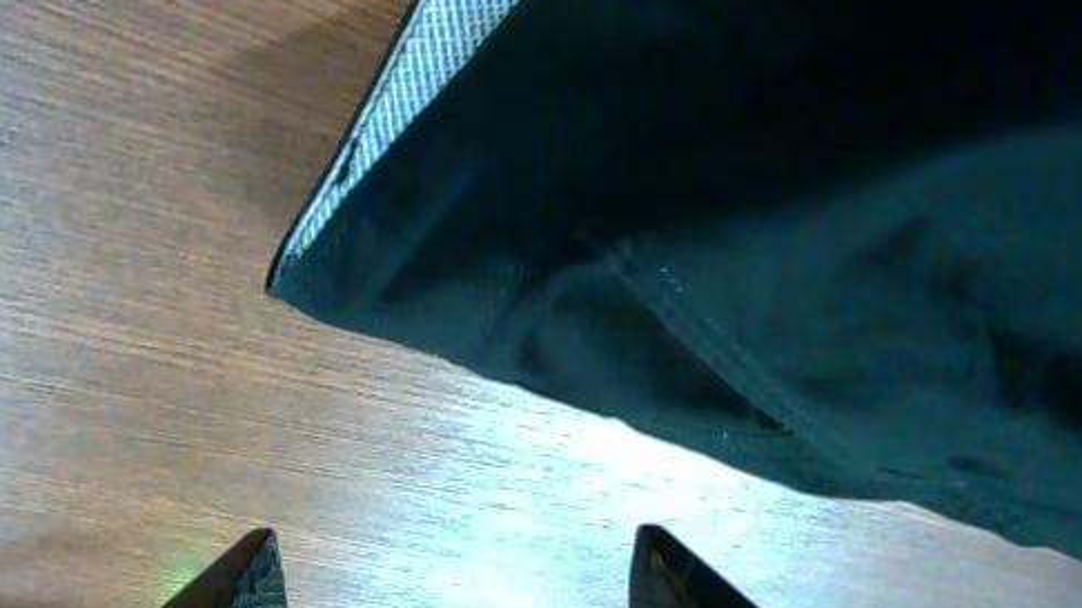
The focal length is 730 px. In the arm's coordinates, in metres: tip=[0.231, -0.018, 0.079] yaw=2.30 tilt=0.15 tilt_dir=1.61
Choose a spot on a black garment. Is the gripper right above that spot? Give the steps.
Black garment: pixel (764, 210)
Where the gripper would land: (428, 338)
Offset right in the picture ≈ 0.061 m
Offset up in the picture ≈ 0.026 m
Picture right, in the arm's axes = (cos(yaw), sin(yaw)) = (cos(2.30), sin(2.30)) = (-0.666, 0.746)
Picture up, in the arm's axes = (-sin(yaw), cos(yaw)) = (-0.746, -0.666)
Move = offset right × picture right + offset up × picture up = 0.061 × (-0.666, 0.746) + 0.026 × (-0.746, -0.666) = (-0.060, 0.028) m
Target = tip + move = (0.231, -0.018) + (-0.060, 0.028) = (0.171, 0.010) m
Length of the move = √((-0.060)² + 0.028²) = 0.066 m
Lined up (within 0.02 m)? 0.066 ≥ 0.02, so no
